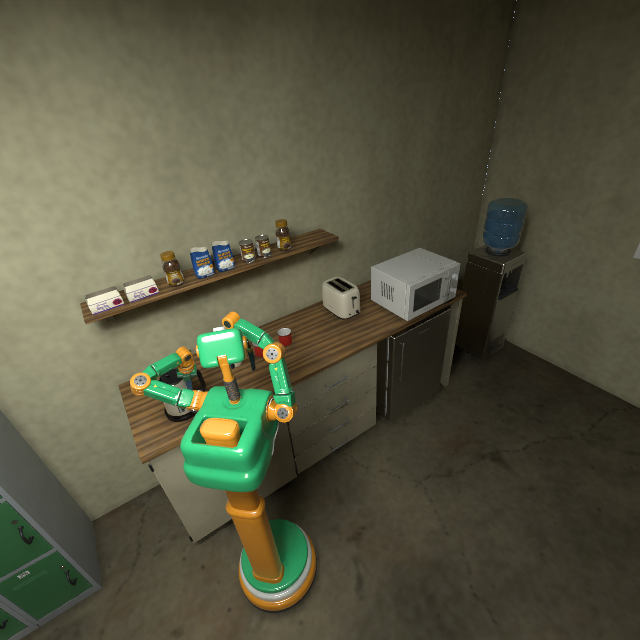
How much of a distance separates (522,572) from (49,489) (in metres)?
2.525

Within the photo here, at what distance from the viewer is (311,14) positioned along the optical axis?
176.9cm

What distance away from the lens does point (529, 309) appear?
3194 millimetres

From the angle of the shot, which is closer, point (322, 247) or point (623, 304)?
point (322, 247)

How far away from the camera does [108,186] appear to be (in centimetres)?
160.7

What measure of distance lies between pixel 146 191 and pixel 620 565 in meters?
3.068

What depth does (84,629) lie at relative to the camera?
1.863 metres

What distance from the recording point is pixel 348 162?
2251 millimetres

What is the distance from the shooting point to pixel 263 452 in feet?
4.171

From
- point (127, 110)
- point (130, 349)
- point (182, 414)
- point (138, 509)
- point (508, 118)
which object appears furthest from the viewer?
point (508, 118)

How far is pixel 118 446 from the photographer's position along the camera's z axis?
220.4 cm

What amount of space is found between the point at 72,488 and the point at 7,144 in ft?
6.093

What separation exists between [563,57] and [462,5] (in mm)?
747

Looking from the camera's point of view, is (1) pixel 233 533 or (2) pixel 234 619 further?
(1) pixel 233 533

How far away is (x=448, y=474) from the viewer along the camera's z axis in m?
2.416

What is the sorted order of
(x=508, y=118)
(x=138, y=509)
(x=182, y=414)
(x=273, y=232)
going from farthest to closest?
(x=508, y=118) → (x=138, y=509) → (x=273, y=232) → (x=182, y=414)

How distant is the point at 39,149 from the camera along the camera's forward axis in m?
1.428

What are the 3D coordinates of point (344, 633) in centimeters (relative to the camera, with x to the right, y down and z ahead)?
(12.0, 153.0, 177.2)

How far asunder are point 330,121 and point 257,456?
181.9cm

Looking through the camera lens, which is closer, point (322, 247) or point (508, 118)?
point (322, 247)

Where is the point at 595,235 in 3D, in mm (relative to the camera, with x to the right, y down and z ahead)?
(1946, -597, 2565)

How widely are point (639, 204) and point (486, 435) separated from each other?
1.803 m

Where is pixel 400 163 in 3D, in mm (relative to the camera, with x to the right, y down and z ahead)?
(552, -1072, 2489)
